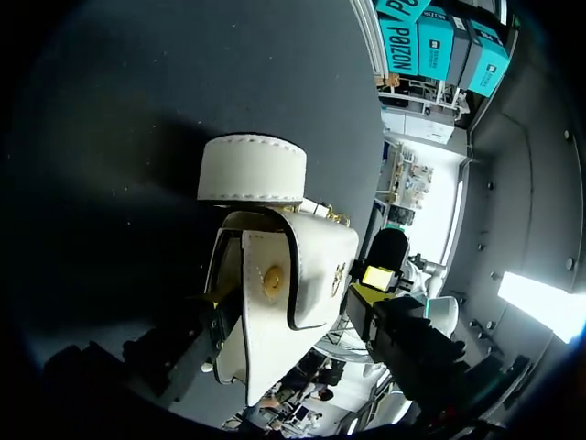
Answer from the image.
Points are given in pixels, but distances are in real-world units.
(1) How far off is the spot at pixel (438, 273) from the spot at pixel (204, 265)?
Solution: It comes to 1756 mm.
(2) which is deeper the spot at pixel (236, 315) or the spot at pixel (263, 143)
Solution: Looks like the spot at pixel (236, 315).
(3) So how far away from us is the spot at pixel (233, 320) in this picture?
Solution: Somewhere near 85 mm.
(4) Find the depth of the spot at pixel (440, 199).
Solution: About 3856 mm from the camera.
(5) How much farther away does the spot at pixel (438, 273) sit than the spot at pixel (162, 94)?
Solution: Something like 1182 mm.
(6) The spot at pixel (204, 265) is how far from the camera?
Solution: It's roughly 102 mm from the lens.
